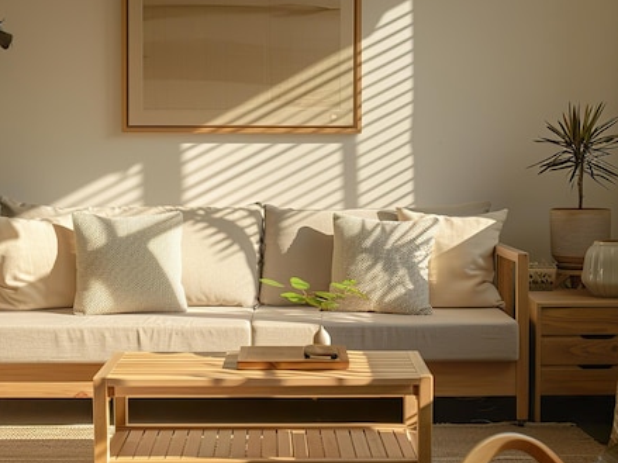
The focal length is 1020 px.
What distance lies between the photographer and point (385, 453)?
3320 mm

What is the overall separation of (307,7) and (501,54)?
3.24 ft

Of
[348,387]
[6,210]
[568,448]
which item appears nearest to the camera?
[348,387]

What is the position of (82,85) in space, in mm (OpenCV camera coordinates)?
(-1123, -726, 5033)

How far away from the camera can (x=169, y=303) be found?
14.4ft

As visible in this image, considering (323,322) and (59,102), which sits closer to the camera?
(323,322)

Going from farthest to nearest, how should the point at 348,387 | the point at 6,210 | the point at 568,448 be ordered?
the point at 6,210
the point at 568,448
the point at 348,387

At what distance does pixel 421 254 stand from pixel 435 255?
0.57ft

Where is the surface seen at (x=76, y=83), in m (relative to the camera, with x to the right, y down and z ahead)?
(-1.15, -0.73, 5.03)

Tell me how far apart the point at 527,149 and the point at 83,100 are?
2211mm

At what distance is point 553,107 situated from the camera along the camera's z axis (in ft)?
16.8

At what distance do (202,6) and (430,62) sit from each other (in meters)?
1.16

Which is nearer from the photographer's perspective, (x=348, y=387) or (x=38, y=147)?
(x=348, y=387)

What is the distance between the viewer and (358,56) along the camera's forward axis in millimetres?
5070

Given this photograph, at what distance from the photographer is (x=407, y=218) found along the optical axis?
4.68m

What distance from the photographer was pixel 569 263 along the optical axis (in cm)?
471

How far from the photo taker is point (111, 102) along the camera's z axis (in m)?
5.04

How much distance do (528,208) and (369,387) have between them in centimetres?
223

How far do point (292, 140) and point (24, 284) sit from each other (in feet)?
4.92

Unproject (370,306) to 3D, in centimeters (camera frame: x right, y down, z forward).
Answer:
(26, 32, 437)

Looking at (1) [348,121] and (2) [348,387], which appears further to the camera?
(1) [348,121]

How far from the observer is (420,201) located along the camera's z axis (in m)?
5.12

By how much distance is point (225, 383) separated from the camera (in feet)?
10.4
